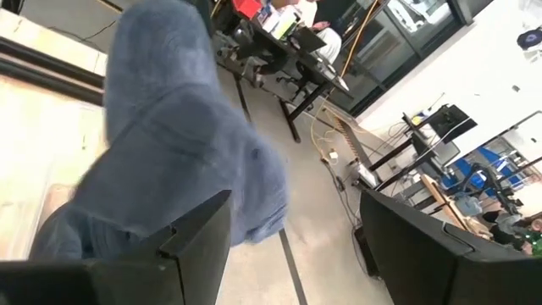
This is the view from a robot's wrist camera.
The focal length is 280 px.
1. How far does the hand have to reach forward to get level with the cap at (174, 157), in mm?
80mm
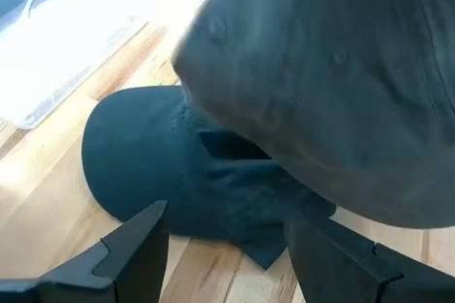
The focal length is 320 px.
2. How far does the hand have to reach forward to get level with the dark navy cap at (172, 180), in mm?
124mm
